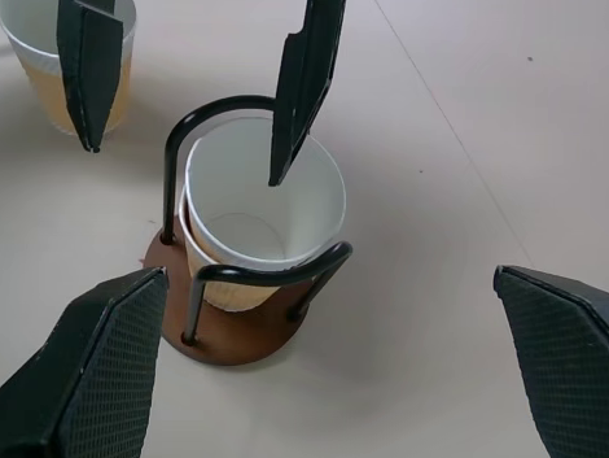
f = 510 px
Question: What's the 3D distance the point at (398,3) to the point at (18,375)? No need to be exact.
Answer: Roughly 49 centimetres.

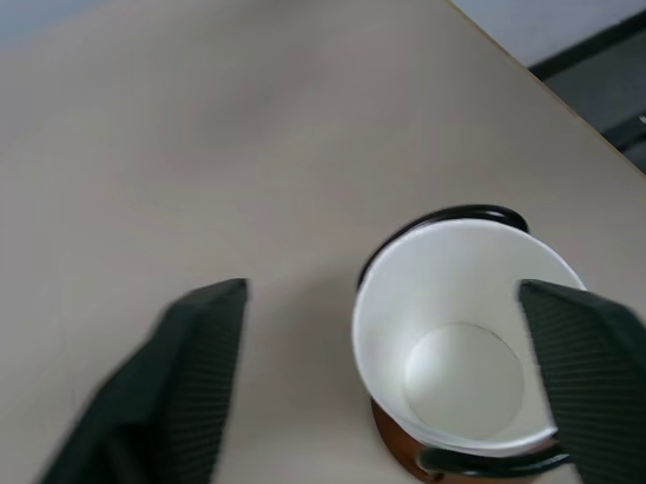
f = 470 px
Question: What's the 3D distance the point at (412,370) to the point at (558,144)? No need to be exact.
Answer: Roughly 19 centimetres.

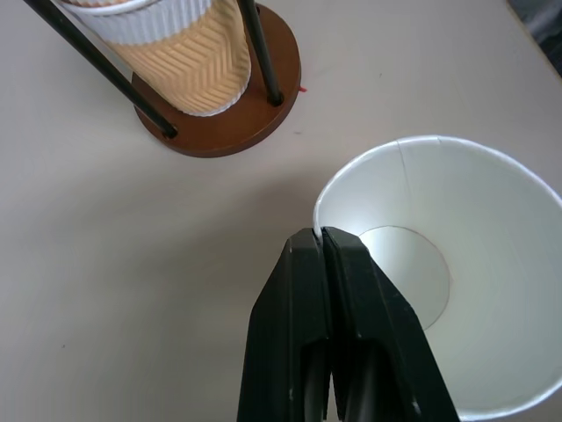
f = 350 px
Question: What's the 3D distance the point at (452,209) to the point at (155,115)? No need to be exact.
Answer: Roughly 15 centimetres.

